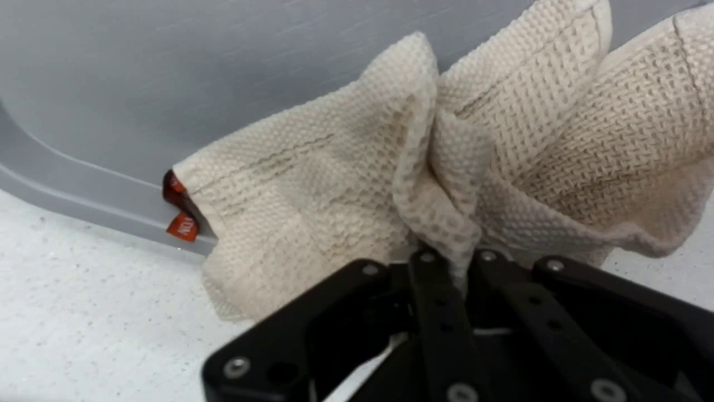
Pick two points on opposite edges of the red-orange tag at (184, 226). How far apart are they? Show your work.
True size ≈ 1.3 cm
Opposite edges: (172, 220), (196, 232)
Apparent size = √((196 − 172)² + (232 − 220)²) = 27 px
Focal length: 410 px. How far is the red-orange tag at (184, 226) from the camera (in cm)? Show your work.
Distance = focal length × true size ÷ apparent size = 410 × 1.3 ÷ 27 = 19.7 cm
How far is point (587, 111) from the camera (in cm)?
16.2
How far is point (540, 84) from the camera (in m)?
0.154
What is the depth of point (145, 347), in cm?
25.5
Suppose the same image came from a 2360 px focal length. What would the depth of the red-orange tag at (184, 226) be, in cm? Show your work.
Distance = focal length × true size ÷ apparent size = 2360 × 1.3 ÷ 27 = 113.6 cm
